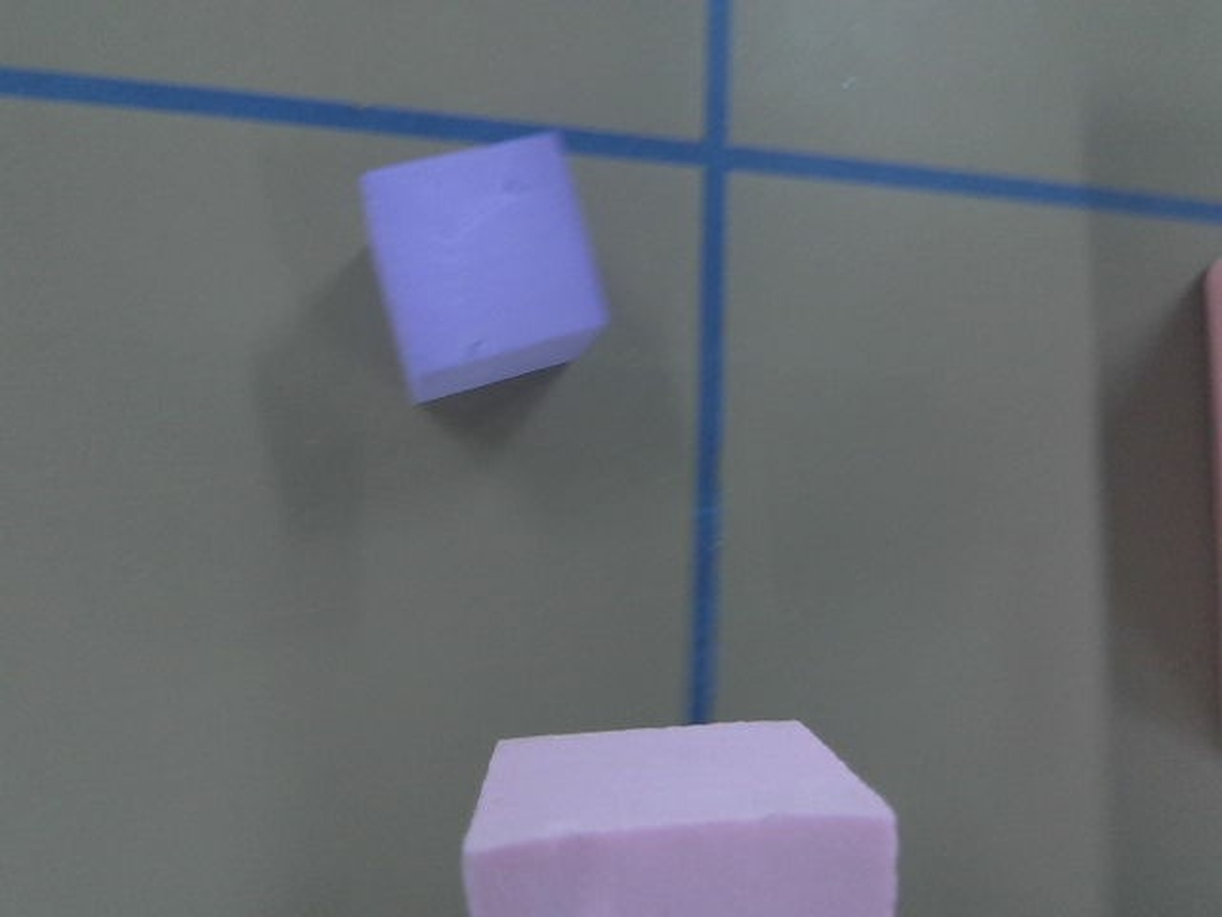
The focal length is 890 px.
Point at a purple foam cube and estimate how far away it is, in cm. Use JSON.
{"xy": [478, 230], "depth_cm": 26.0}
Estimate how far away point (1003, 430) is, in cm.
36.9
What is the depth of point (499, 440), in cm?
32.2
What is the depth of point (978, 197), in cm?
37.2
